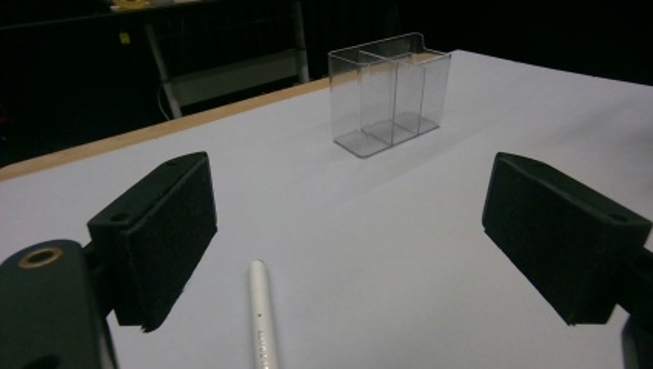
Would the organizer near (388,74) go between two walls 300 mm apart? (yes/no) yes
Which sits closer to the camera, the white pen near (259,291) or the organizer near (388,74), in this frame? the white pen
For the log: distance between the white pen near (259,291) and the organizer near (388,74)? approx. 23.8 cm
